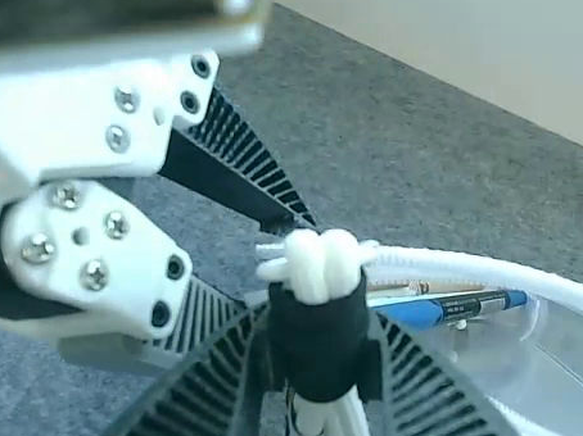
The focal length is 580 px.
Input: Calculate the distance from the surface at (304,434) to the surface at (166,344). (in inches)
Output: ~1.6 in
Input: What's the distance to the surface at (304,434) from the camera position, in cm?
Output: ~12.3 cm
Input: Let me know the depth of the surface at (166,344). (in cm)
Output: ~14.0 cm
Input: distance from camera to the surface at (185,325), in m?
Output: ~0.145 m
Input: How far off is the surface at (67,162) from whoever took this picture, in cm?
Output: ~11.2 cm
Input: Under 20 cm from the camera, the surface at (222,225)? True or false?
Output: false
